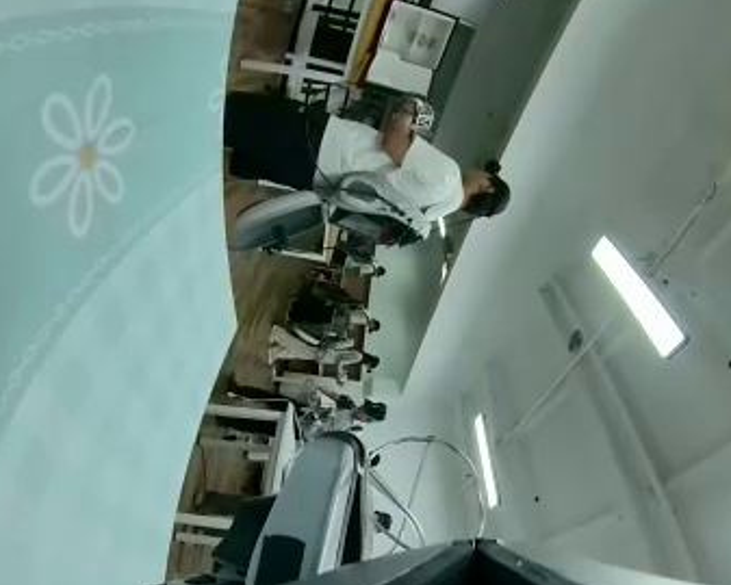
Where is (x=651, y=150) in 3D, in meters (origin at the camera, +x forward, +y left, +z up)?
(2.755, -2.930, 1.814)

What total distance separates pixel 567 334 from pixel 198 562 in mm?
4072

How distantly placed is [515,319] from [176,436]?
4.424 metres

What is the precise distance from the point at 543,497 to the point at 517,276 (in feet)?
9.305

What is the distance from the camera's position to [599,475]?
7.459 feet

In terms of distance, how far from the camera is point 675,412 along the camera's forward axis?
177.4 cm

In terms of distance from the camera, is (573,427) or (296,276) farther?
(296,276)

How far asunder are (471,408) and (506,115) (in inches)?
213.63

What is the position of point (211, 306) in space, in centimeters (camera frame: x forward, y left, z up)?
(75.1, 34.3, -2.1)

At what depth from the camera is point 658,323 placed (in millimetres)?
1474

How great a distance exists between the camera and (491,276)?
157.10 inches

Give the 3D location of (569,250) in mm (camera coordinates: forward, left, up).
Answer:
(3605, -2438, 644)

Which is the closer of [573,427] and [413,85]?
[413,85]

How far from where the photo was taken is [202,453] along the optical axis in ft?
7.655

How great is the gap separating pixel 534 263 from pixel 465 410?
2.736m

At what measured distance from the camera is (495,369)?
15.420 ft

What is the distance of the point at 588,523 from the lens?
2.142 metres

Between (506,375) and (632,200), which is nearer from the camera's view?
(632,200)

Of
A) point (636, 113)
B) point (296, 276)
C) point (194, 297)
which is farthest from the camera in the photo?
point (296, 276)

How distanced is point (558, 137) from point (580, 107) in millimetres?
387

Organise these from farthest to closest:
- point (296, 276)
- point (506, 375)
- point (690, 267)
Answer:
point (296, 276) > point (506, 375) > point (690, 267)

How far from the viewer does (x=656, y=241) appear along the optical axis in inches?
98.76

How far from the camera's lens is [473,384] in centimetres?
508.1
